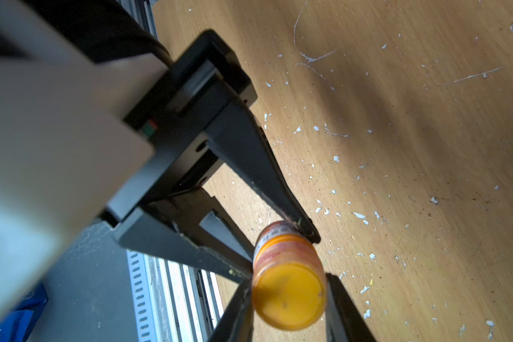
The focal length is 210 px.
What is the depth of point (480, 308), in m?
0.20
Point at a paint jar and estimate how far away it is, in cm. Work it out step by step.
Position in the image: (290, 288)
Edge pixels: (253, 274), (325, 277)
Apparent span = sqrt((325 - 253)^2 + (277 - 274)^2) = 72 px
Physical span ≈ 2.8 cm
Depth = focal length * physical span / apparent span = 210 * 2.8 / 72 = 8.2 cm
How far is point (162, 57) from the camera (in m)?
0.09
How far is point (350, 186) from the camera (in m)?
0.26
